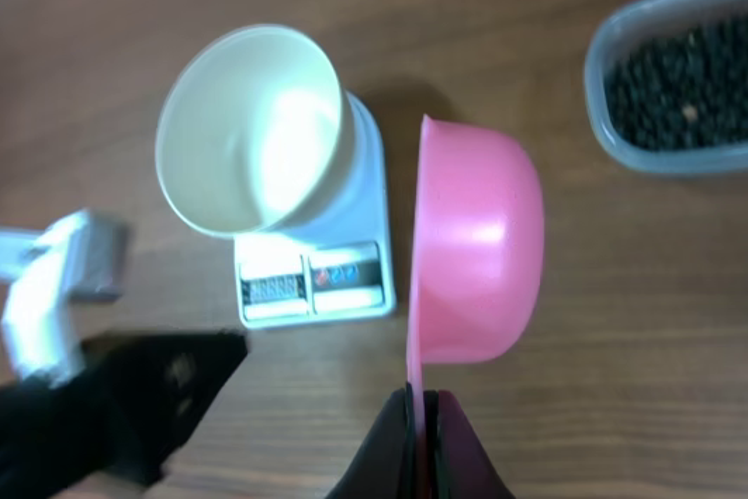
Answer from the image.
How far forward is the pink scoop @ (x=478, y=204), measured from the fingertips along where the gripper points?
A. 1 centimeter
B. 2 centimeters
B
How much should the claw move across and up or down to aim at the pink scoop @ (x=478, y=204)?
A. right 1 centimeter, down 4 centimeters
B. right 1 centimeter, up 4 centimeters
B
Estimate the straight-line distance from the gripper tips to the scale @ (x=312, y=266).
A. 124 centimeters
B. 32 centimeters
C. 79 centimeters
D. 50 centimeters
B
How much should the end effector move right or left, up or down, and forward or back to get to the bowl @ (x=662, y=14)?
A. left 16 centimeters, down 9 centimeters, forward 26 centimeters
B. right 16 centimeters, up 9 centimeters, forward 26 centimeters
C. left 16 centimeters, up 9 centimeters, forward 26 centimeters
D. right 16 centimeters, down 9 centimeters, forward 26 centimeters
B
